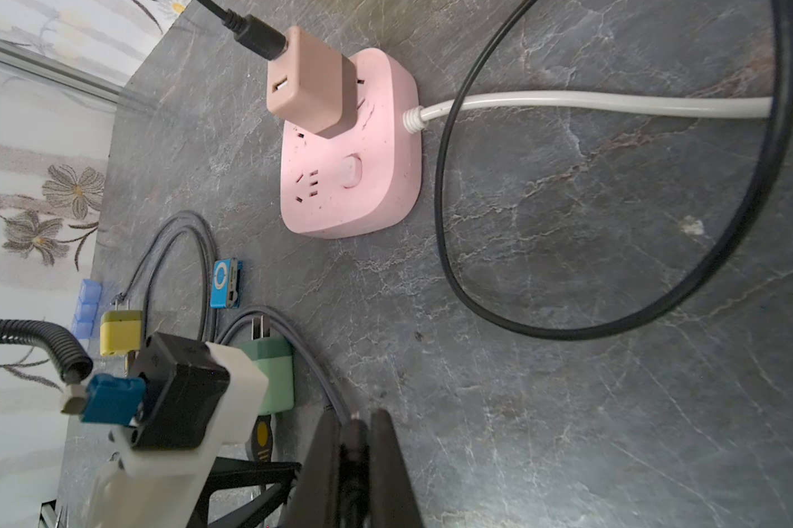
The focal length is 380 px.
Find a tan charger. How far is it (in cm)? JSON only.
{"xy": [309, 85], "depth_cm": 19.1}
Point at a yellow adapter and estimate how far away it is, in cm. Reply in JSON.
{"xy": [121, 330], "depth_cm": 45.1}
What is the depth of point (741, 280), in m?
0.12
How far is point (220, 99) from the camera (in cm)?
42.4
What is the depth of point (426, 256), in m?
0.20
